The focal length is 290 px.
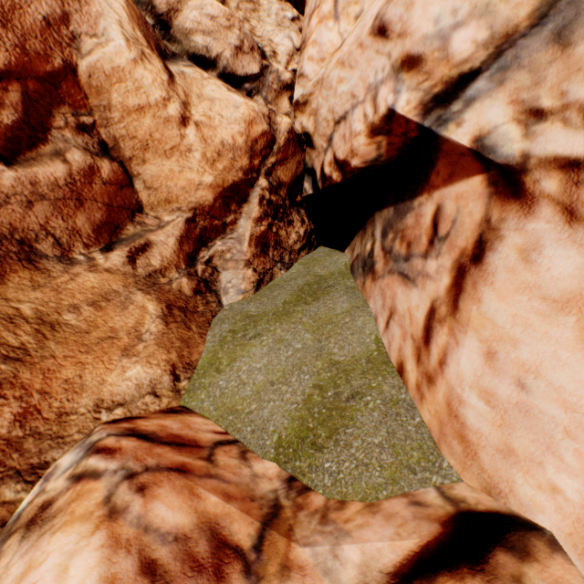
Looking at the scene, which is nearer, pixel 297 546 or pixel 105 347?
pixel 297 546

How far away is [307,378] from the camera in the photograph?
6.53 metres

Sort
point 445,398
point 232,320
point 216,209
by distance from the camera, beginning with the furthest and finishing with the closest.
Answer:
point 232,320, point 216,209, point 445,398

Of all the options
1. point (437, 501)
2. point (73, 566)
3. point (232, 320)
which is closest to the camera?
point (73, 566)

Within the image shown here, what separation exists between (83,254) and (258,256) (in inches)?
183

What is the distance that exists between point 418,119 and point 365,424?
545 centimetres

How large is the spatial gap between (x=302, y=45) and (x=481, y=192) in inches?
293

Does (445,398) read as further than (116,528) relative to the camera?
Yes

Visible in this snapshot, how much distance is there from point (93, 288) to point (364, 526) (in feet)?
21.1

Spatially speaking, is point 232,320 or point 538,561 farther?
point 232,320

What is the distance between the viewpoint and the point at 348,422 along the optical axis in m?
5.48

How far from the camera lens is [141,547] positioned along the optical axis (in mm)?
3529

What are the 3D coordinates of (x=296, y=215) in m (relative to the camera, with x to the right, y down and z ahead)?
(0.15, -2.74, 10.51)

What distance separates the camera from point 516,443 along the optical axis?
359 centimetres

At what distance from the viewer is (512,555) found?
3.16 meters

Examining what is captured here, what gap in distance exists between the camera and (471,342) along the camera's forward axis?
4266 mm

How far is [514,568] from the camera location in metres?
3.08

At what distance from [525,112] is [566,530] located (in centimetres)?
491

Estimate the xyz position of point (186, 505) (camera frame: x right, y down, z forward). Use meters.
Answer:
(-1.45, 2.93, 4.02)

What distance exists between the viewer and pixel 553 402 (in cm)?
327

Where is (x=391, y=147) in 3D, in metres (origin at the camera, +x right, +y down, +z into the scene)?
(2.11, -3.09, 6.23)

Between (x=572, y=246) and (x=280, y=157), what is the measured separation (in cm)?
706

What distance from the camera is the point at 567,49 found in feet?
11.5
